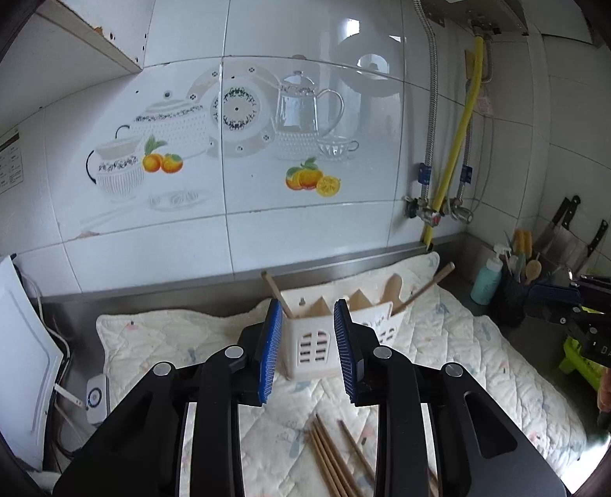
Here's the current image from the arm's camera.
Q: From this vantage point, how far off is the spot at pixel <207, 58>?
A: The depth is 9.7 inches.
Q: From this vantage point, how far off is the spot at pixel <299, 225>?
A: The depth is 16.7 inches.
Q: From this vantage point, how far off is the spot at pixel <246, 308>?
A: The depth is 16.7 inches.
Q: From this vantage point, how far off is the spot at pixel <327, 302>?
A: The depth is 13.8 inches.
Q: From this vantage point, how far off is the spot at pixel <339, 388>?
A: The depth is 13.0 inches.
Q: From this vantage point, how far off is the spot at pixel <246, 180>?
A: The depth is 14.0 inches.
